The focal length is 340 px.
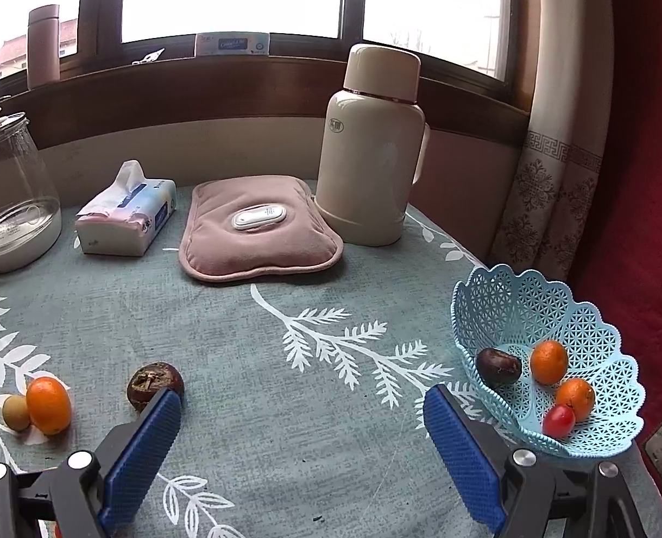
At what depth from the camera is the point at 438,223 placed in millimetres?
836

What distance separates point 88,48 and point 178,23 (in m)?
0.193

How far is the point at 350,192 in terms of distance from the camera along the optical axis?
39.2 centimetres

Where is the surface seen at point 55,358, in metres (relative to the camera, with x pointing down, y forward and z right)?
(0.070, 0.200, -0.228)

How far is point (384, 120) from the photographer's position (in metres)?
0.341

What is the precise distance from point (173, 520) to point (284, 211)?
0.310 meters

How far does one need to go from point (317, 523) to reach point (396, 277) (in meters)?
0.260

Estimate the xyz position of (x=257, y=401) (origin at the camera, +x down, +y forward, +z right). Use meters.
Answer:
(0.091, 0.213, -0.050)

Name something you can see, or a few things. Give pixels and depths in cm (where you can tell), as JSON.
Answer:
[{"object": "light blue lattice basket", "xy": [495, 302], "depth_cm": 30.5}, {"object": "small yellowish fruit", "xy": [17, 412]}, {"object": "tissue pack", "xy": [125, 210], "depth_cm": 32.2}, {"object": "wrinkled brown fruit", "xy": [152, 383]}, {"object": "dark purple fruit", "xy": [497, 366], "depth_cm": 23.2}, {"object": "cream thermos", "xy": [374, 149], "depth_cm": 35.9}]

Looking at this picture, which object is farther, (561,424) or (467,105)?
(467,105)

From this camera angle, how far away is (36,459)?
13.0 centimetres

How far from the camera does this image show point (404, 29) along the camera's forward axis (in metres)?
0.645

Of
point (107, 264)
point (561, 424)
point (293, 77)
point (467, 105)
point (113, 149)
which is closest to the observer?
point (561, 424)

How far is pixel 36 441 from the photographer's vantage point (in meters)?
0.140

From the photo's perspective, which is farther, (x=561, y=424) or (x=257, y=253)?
(x=257, y=253)

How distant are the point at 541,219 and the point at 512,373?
73.3 centimetres

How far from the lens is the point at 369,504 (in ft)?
0.532

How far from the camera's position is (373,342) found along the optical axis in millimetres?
276
